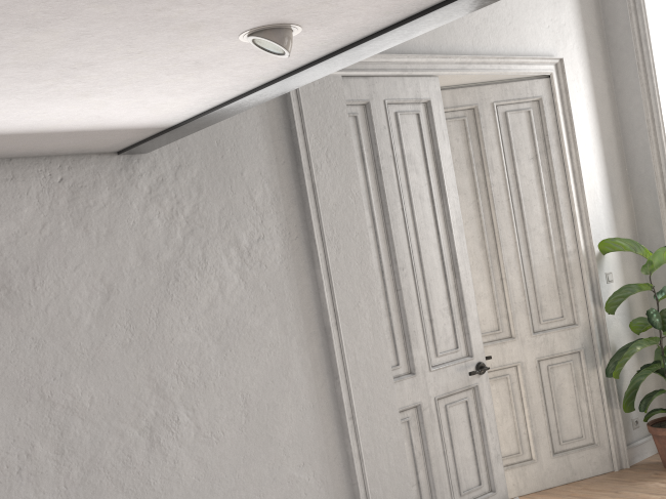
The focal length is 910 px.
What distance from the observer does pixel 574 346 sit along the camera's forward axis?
20.4 feet

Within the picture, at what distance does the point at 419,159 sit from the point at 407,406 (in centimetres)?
148

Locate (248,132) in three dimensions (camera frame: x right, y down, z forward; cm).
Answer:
(-43, -60, 473)

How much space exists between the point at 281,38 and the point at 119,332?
2.08m

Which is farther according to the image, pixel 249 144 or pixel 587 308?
pixel 587 308

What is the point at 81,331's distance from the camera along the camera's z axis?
4090 millimetres

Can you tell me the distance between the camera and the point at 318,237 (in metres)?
4.91

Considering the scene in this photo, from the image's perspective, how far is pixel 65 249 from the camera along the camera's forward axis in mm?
4088

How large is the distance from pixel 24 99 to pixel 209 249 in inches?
66.4

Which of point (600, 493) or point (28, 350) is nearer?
point (28, 350)

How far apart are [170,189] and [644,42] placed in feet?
12.5

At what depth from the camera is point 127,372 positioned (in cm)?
419

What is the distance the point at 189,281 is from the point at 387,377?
1332 mm

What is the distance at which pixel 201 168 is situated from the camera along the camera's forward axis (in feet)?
14.9

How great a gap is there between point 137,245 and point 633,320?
368 centimetres

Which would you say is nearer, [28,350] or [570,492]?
[28,350]

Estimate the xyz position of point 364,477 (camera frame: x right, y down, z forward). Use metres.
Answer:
(0.17, 1.25, 4.91)

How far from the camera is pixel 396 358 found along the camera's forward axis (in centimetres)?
521

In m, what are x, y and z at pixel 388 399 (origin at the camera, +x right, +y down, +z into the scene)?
(0.32, 0.84, 5.09)

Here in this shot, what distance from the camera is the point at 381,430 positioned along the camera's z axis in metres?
5.03

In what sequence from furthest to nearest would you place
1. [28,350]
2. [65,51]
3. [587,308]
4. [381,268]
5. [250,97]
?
[587,308]
[381,268]
[28,350]
[250,97]
[65,51]

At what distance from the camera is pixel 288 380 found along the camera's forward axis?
15.4 feet

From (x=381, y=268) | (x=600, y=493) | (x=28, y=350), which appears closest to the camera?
(x=28, y=350)
